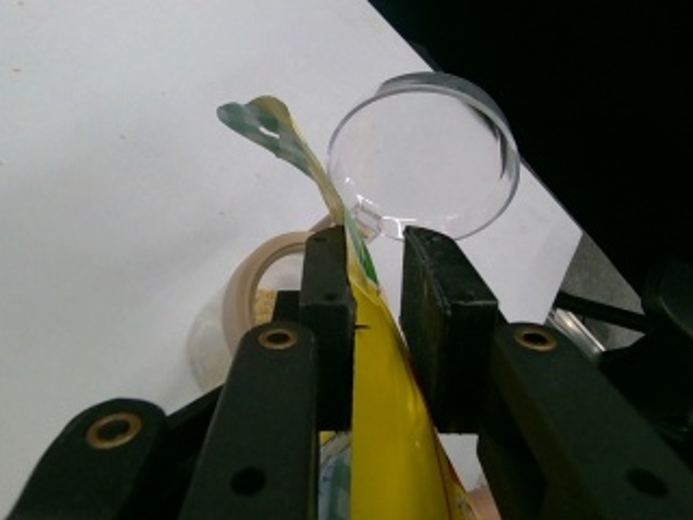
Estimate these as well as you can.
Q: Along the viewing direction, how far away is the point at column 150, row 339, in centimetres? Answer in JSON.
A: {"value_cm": 26.0}
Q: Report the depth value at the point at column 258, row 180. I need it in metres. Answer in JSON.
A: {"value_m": 0.331}
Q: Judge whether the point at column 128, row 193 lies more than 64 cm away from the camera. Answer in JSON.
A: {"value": false}
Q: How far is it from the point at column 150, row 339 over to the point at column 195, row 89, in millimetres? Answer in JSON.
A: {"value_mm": 180}
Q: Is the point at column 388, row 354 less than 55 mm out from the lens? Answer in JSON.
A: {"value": false}
